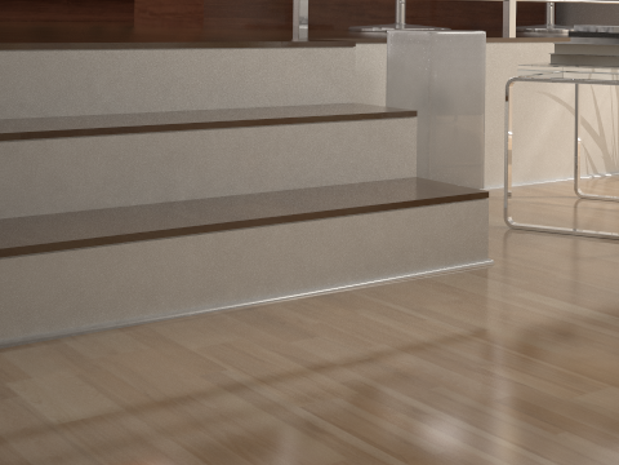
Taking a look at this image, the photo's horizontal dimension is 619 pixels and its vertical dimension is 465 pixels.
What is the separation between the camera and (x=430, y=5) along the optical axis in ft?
15.7

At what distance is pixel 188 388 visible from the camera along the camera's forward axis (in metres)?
1.69

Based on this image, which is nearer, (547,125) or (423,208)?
(423,208)

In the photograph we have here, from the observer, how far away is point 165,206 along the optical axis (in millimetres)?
2237

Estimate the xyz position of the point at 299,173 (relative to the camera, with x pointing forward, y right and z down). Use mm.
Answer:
(2435, -21, -123)

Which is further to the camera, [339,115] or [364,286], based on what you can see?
[339,115]

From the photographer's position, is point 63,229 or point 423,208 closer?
point 63,229

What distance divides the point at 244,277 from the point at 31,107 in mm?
608

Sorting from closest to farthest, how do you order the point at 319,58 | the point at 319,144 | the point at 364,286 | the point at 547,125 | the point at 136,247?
1. the point at 136,247
2. the point at 364,286
3. the point at 319,144
4. the point at 319,58
5. the point at 547,125

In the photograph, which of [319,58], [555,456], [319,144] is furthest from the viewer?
[319,58]

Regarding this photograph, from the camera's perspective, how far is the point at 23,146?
2108 mm

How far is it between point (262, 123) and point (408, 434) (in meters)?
1.01

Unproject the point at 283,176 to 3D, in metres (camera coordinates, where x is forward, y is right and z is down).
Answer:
(2.41, -0.06, -0.12)

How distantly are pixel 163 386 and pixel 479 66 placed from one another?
58.8 inches

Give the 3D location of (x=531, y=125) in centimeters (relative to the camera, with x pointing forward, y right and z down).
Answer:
(346, 68, -32)

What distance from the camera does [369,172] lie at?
2.53m

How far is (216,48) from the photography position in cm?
256

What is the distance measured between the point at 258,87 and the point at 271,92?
0.04 meters

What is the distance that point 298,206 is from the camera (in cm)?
223

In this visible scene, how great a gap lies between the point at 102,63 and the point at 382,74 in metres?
0.95

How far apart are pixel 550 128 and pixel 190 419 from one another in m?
2.20

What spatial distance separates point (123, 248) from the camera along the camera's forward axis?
197 centimetres

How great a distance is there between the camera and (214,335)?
1.94 meters
